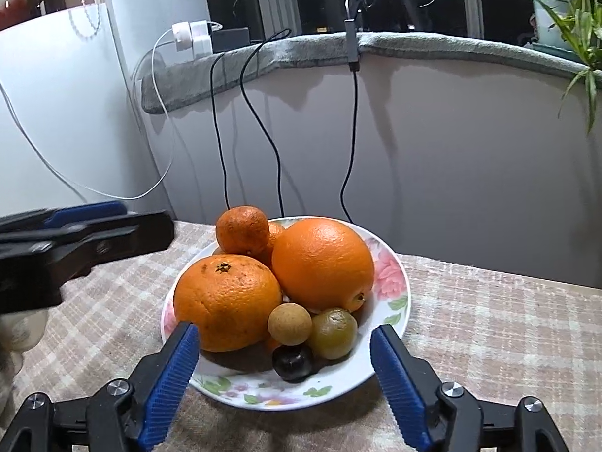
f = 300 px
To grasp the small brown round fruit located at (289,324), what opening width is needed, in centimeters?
2.5 cm, roughly.
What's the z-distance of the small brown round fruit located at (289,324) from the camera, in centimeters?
I'd say 16.3 cm.
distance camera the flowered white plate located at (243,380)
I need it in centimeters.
Around 17.2 cm.
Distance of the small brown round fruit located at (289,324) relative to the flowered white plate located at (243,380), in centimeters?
roughly 4.9 cm
